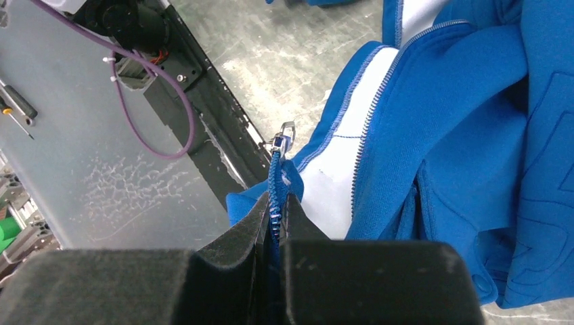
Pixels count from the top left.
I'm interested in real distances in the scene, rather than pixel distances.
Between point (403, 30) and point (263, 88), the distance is 19 centimeters.
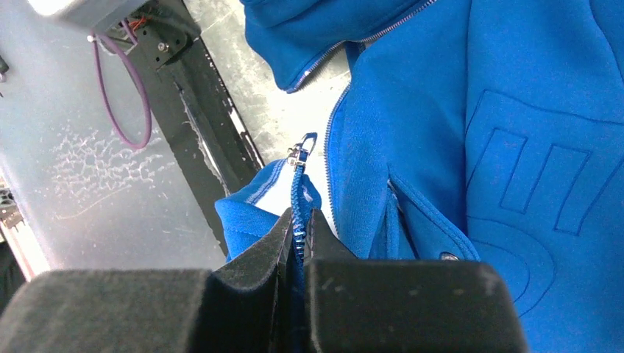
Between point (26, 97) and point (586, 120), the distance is 76 centimeters.
